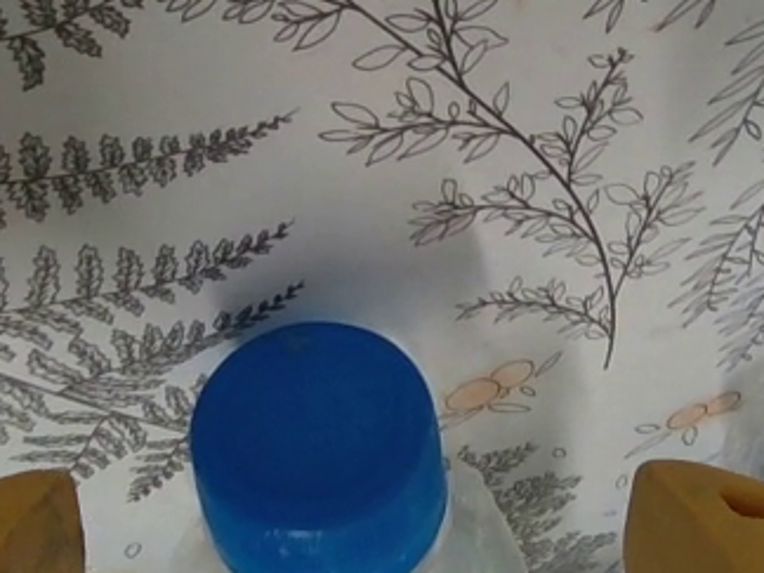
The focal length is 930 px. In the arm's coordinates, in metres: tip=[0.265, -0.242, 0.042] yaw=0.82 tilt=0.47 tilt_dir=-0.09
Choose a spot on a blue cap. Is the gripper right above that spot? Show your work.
Blue cap: at (317, 463)
Spot straight below the gripper: (270, 262)
Gap right in the image ≈ -0.002 m
Gap up in the image ≈ -0.008 m
Image right, in the arm's axes = (cos(yaw), sin(yaw)) = (cos(0.82), sin(0.82)) = (0.682, 0.731)
Image up, in the arm's axes = (-sin(yaw), cos(yaw)) = (-0.731, 0.682)
Move = gap right · image right + gap up · image up = -0.002 · (0.682, 0.731) + (-0.008) · (-0.731, 0.682) = (0.004, -0.007) m
Goal = tip + move = (0.265, -0.242) + (0.004, -0.007) = (0.269, -0.249) m
Distance to move = √(0.004² + (-0.007)²) = 0.008 m
Lined up (within 0.02 m)? 0.008 < 0.02, so yes
